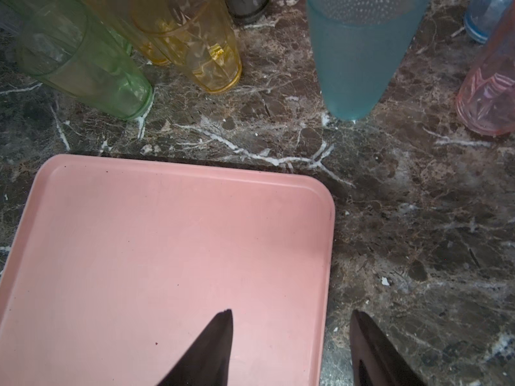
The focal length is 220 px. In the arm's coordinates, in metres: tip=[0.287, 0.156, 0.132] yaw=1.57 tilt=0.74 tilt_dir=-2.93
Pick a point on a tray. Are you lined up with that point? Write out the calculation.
Tray: at (151, 250)
Where the gripper would land if lowered vertically: (310, 288)
Error right in the picture ≈ -0.179 m
Error up in the picture ≈ 0.036 m
Picture right, in the arm's axes = (cos(yaw), sin(yaw)) = (cos(1.57), sin(1.57)) = (0.001, 1.000)
Picture up, in the arm's axes = (-sin(yaw), cos(yaw)) = (-1.000, 0.001)
Move = error right × picture right + error up × picture up = -0.179 × (0.001, 1.000) + 0.036 × (-1.000, 0.001) = (-0.036, -0.179) m
New position = tip + move = (0.287, 0.156) + (-0.036, -0.179) = (0.251, -0.023) m
Length of the move = √((-0.036)² + (-0.179)²) = 0.183 m
Lined up (within 0.02 m)? 0.183 ≥ 0.02, so no
